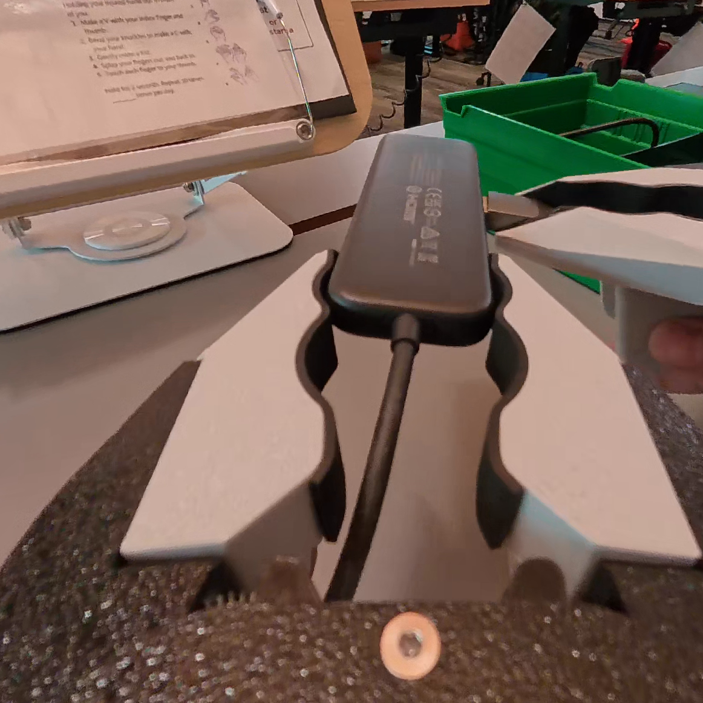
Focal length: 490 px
For this image, determine the depth of point (386, 253). I need it in cm. Round it. Number only.
=> 12
Give the depth of the tilted document stand seen at (97, 233) relative to the camera. I need it in cm. Round it. Number only.
=> 41
How far from the camera would you say point (548, 314) is (cm)? Round it. Number only.
=> 10
Let me know the depth of the hub seen at (415, 227). I need it in cm. Round it. Number only.
=> 13
